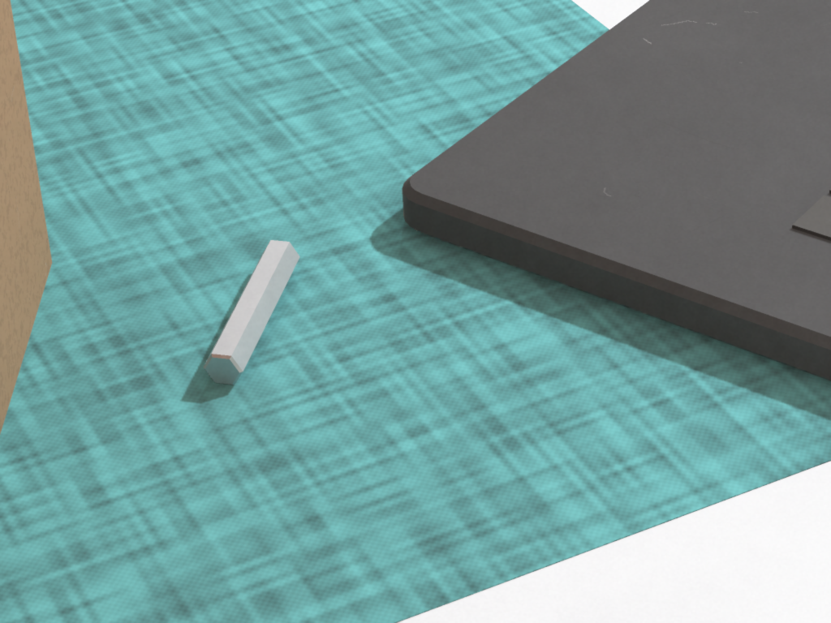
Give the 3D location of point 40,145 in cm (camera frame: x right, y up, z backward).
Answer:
(-10.2, 4.5, -61.1)

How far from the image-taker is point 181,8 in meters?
0.68

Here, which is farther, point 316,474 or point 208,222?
point 208,222

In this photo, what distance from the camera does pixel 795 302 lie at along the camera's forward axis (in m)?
0.51

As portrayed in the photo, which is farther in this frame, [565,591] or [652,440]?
[652,440]

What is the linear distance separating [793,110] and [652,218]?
6.5 cm

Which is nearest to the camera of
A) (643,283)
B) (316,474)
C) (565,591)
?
(565,591)

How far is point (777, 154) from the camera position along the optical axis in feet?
1.86

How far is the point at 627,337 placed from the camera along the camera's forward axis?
52.5 centimetres

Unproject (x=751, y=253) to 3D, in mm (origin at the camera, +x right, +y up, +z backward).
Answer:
(80, 14, -531)

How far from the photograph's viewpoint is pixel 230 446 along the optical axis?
0.50m

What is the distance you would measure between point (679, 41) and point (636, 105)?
38mm

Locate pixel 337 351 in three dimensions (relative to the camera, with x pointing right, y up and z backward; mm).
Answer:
(-18, -9, -525)

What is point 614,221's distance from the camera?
54.5cm

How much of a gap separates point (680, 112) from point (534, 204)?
0.06m

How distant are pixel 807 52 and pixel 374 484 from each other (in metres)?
0.20

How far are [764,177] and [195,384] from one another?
153 millimetres

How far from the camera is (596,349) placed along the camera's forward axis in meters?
0.52

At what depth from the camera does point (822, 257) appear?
0.53 meters

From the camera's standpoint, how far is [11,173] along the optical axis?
0.52 meters

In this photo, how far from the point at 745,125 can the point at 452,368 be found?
11.7 centimetres

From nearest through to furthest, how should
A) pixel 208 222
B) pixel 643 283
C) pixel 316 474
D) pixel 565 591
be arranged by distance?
pixel 565 591 < pixel 316 474 < pixel 643 283 < pixel 208 222
